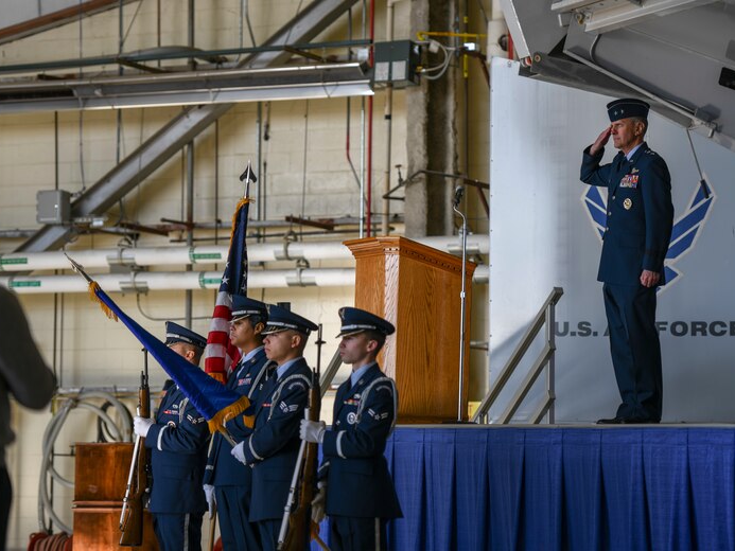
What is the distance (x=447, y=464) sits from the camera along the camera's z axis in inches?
419

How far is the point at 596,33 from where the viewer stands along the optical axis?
10326 millimetres

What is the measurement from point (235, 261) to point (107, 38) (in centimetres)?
988

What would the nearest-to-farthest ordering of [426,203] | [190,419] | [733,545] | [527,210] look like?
1. [733,545]
2. [190,419]
3. [527,210]
4. [426,203]

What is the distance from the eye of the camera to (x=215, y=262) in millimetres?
20995

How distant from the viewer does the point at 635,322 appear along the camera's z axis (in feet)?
33.8

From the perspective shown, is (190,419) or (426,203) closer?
(190,419)

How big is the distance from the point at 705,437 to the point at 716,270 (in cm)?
371

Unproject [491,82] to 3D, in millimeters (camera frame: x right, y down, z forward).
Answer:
(775, -1209, 14186)

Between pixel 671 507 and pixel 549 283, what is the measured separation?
426cm

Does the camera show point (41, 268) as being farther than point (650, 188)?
Yes

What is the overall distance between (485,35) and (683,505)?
11244mm

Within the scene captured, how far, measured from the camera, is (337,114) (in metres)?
21.1

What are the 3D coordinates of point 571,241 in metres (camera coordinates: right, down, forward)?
(1.21, -0.20, 13.48)

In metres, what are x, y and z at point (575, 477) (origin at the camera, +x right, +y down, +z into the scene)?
(0.91, 0.88, 9.90)

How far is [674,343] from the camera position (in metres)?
12.9

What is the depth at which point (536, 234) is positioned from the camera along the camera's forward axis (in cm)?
1363

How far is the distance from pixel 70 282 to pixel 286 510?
12.1m

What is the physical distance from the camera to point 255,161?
849 inches

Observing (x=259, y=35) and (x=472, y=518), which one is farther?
(x=259, y=35)

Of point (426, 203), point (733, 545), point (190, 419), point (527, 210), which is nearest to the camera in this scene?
point (733, 545)

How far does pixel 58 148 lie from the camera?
2263 centimetres

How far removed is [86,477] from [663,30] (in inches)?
205
